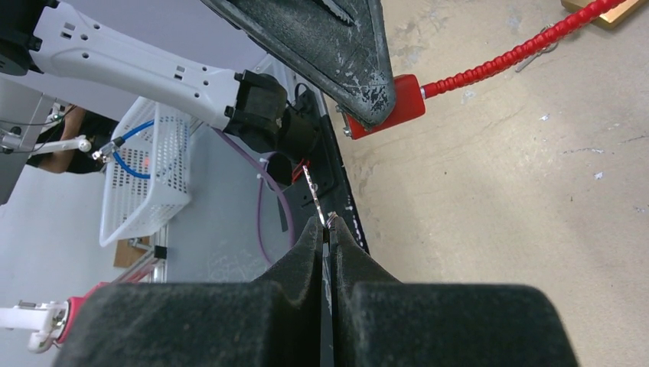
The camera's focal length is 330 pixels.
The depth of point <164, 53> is 370 millimeters.
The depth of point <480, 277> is 308 millimeters.
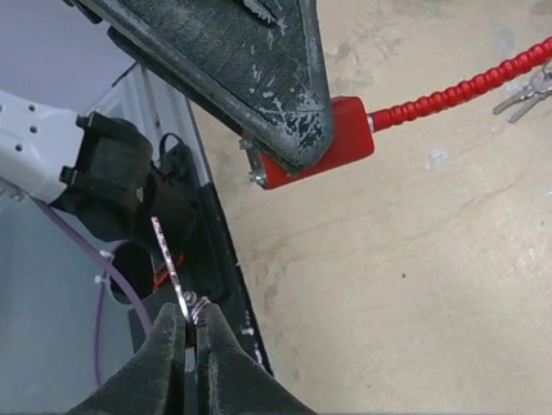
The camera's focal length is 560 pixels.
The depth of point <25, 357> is 608 millimeters.
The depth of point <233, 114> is 141 millimeters.
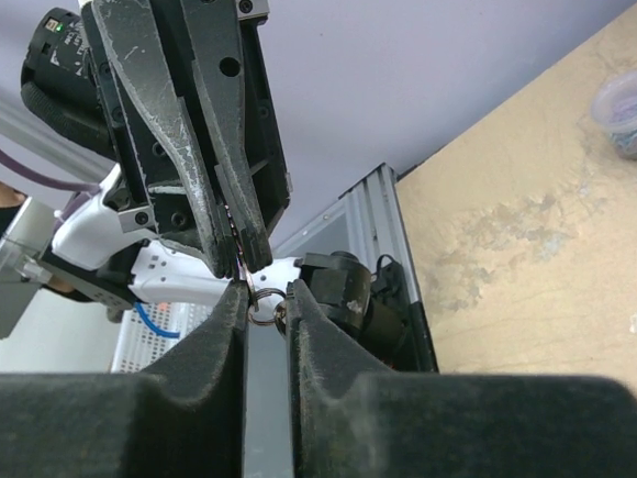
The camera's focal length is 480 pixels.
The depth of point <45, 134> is 656 millimeters.
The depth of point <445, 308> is 539 millimeters.
